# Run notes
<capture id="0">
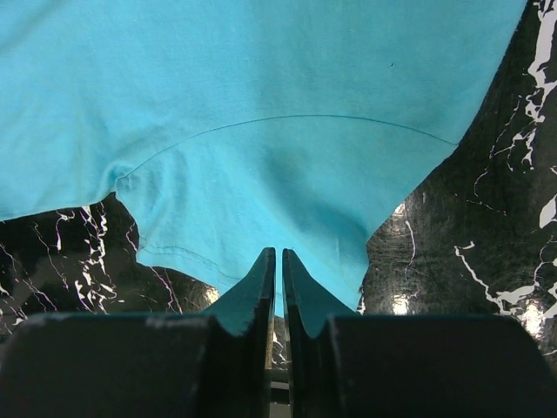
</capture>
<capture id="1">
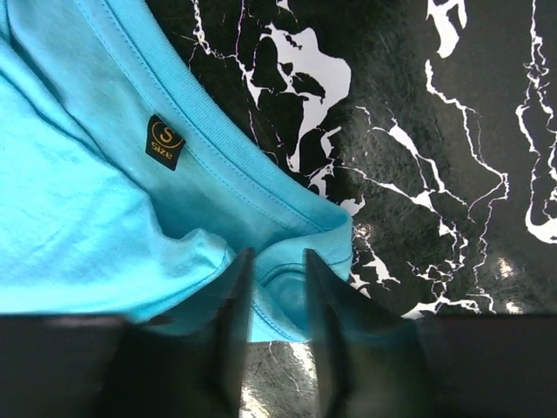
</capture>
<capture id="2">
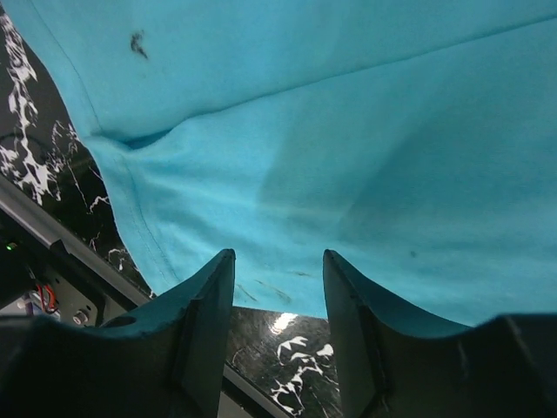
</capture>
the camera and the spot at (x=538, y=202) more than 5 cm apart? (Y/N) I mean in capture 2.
Y.
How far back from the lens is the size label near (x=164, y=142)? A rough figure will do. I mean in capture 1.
14 cm.
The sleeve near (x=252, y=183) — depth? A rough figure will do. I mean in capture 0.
21 cm.
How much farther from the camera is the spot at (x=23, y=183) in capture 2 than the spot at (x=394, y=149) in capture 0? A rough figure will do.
11 cm.
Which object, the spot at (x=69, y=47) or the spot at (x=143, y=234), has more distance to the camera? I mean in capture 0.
The spot at (x=143, y=234).
